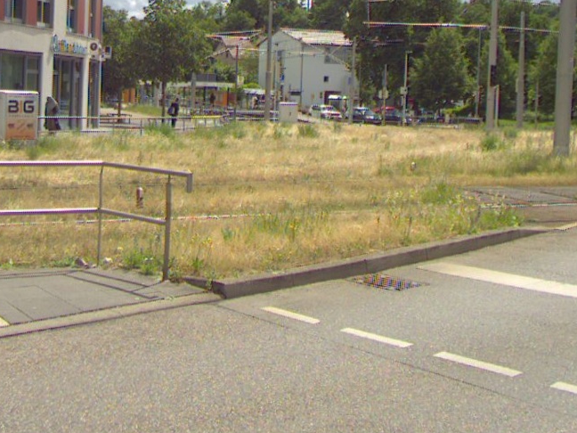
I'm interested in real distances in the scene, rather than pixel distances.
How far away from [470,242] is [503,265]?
1.04 m

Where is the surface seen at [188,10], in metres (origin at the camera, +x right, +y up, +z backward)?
(-5.76, 11.36, -49.79)

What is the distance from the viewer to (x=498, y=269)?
8.56 m

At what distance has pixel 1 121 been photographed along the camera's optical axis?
20.7 m

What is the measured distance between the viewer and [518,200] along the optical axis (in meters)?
13.6

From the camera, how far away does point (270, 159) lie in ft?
64.0

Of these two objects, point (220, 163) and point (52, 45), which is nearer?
point (220, 163)

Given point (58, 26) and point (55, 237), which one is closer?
point (55, 237)

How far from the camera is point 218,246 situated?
7.82 meters

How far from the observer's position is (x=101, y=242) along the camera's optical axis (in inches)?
320

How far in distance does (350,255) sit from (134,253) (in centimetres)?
193

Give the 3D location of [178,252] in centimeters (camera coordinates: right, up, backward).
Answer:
(-96, -30, -764)

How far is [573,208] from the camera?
13.2 m

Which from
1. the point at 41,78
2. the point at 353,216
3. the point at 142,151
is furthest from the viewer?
the point at 41,78

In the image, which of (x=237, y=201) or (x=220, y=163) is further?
(x=220, y=163)

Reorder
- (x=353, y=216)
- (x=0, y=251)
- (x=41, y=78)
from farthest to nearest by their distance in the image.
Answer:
(x=41, y=78) → (x=353, y=216) → (x=0, y=251)

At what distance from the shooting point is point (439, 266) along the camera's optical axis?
27.8 ft

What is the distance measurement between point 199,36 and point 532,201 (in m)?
39.4

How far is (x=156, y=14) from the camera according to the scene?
48.3 m

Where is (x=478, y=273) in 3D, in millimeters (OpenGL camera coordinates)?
(1579, -441, -8218)

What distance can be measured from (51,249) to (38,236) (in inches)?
26.9

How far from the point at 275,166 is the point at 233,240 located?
9.15 meters

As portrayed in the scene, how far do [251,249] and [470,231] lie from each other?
274 centimetres
